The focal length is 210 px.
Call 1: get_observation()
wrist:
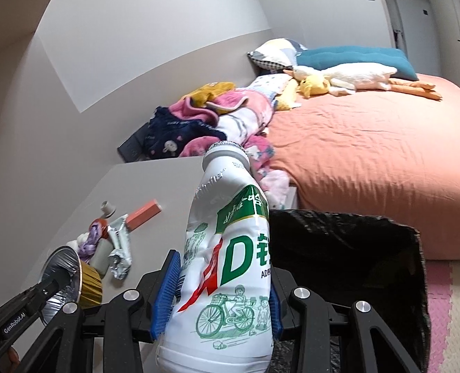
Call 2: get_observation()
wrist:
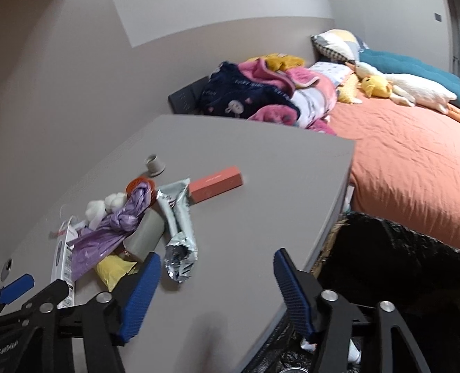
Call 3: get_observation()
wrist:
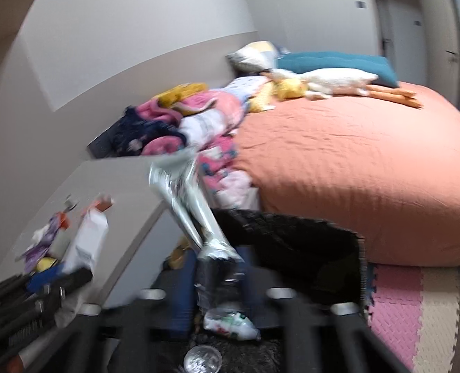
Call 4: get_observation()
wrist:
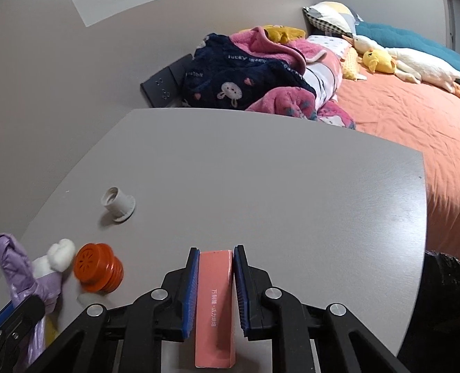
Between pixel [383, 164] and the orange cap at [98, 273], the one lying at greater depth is pixel [383, 164].
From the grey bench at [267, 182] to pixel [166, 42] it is eighteen inches.
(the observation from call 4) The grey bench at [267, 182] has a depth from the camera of seven inches.
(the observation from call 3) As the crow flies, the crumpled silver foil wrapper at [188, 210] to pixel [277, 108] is forty-seven inches.
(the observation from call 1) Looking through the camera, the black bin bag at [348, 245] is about thirteen inches away.
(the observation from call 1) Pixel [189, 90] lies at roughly thirty-eight inches from the camera.
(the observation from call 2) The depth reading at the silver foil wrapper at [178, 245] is seven inches.
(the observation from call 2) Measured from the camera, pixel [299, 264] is seven inches away.
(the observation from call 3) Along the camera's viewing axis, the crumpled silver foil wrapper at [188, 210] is five inches out.
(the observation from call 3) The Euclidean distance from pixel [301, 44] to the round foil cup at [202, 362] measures one hundred seventeen inches.
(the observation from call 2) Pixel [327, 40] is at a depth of forty-nine inches.
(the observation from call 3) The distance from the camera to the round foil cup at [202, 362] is thirteen inches.
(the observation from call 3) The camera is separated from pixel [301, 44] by eighty-three inches.
